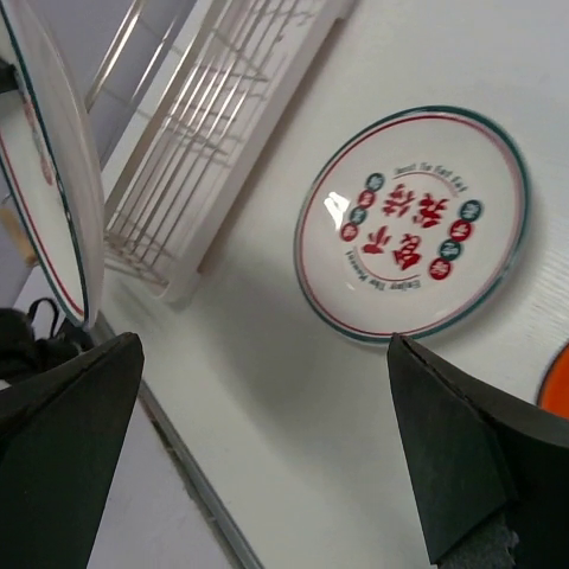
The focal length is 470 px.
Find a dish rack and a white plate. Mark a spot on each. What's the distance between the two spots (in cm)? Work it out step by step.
Dish rack: pixel (238, 58), depth ≈ 59.0 cm
White plate: pixel (409, 234), depth ≈ 37.7 cm
Offset in the image plane ≈ 29.8 cm
Depth offset = 59.0 - 37.7 = 21.3 cm
Straight-line distance = √(offset in the image plane² + depth offset²) = √(29.8² + 21.3²) = 36.6 cm
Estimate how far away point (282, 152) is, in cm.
51.8
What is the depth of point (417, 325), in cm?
34.3
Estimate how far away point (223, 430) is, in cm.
45.9
